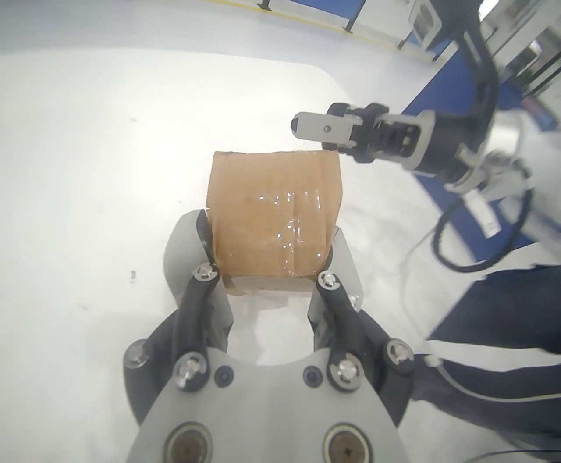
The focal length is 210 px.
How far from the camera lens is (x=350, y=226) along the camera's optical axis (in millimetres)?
309

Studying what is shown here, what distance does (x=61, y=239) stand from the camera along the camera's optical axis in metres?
0.18

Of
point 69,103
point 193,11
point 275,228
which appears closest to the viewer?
point 275,228

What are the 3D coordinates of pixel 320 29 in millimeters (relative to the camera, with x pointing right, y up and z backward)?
(621, 2631, -2590)

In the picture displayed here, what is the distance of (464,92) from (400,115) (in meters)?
0.42

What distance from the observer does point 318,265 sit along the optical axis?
0.341 feet

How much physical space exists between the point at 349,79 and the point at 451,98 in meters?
2.26

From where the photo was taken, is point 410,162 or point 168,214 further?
point 168,214

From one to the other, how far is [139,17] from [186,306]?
2.46m

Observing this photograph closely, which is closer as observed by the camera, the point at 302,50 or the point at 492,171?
the point at 492,171

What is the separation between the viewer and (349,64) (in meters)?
2.38

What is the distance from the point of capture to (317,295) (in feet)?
0.29

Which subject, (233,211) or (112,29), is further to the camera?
(112,29)

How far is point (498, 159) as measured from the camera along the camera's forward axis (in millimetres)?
148

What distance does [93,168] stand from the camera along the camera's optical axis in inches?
8.65

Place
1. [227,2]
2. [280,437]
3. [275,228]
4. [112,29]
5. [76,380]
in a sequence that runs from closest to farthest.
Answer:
1. [280,437]
2. [275,228]
3. [76,380]
4. [112,29]
5. [227,2]

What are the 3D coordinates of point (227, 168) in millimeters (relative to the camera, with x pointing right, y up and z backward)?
(-25, 34, -115)

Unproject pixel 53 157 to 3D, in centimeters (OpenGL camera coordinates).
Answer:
(-23.7, 8.0, -20.9)

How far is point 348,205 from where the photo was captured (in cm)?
32.8

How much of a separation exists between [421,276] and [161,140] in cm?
41.8

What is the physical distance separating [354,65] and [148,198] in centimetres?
312.2

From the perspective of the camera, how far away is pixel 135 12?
4.995 ft

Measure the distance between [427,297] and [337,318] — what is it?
12.17 inches
